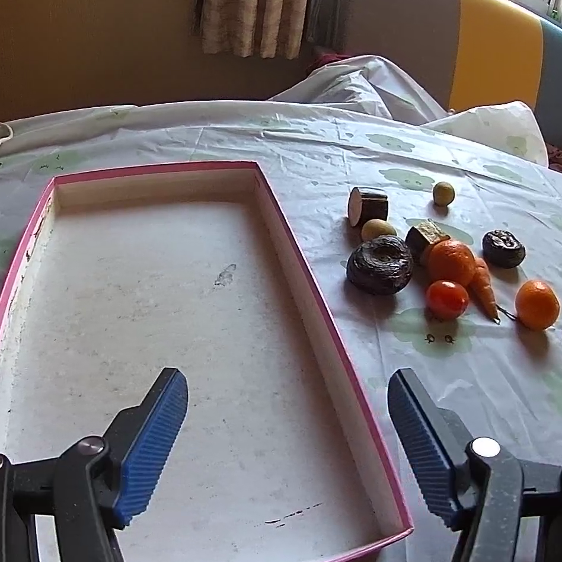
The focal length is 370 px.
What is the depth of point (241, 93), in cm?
116.4
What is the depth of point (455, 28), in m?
0.859
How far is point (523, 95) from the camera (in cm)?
97.6
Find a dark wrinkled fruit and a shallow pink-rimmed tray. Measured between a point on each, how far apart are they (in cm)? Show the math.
Dark wrinkled fruit: at (382, 264), depth ~ 24.5 cm
Shallow pink-rimmed tray: at (138, 271), depth ~ 23.8 cm
Difference across the image ~ 16.8 cm
Depth difference = 24.5 - 23.8 = 0.7 cm
Straight-line distance = sqrt(difference across the image**2 + depth difference**2) = sqrt(16.8**2 + 0.7**2) = 16.8 cm
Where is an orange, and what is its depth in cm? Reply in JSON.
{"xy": [536, 304], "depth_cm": 23.0}
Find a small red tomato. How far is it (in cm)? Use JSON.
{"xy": [447, 299], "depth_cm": 23.3}
